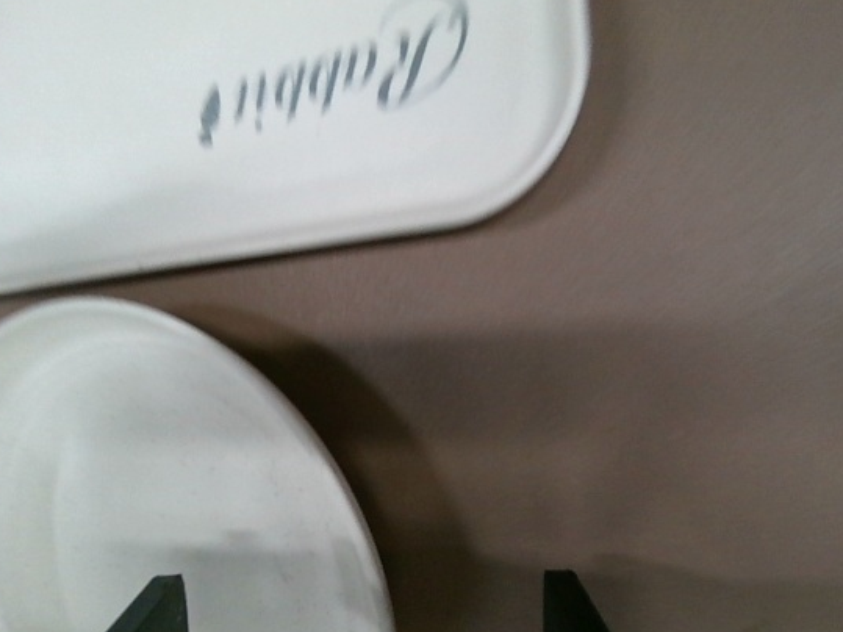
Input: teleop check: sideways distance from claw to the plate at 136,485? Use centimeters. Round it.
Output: Looks like 8 centimeters left.
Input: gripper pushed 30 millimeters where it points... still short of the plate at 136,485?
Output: Yes
